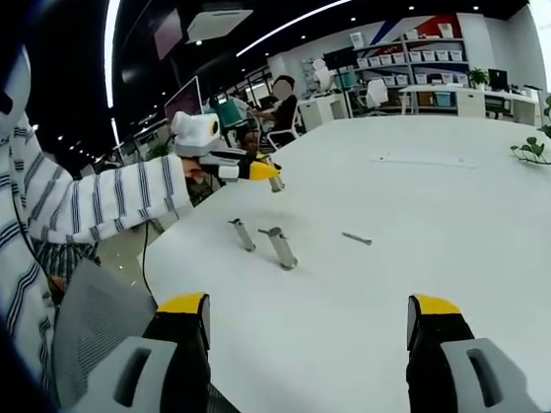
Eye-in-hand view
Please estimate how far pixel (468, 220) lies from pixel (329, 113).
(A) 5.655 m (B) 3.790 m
B
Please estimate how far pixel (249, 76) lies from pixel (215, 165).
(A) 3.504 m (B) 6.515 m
B
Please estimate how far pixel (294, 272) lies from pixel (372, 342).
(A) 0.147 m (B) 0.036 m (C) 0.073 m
A
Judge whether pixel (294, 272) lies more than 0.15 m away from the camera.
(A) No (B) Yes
B
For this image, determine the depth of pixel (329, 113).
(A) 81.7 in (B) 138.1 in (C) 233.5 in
B
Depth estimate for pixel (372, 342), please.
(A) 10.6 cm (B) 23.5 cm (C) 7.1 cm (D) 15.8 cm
D
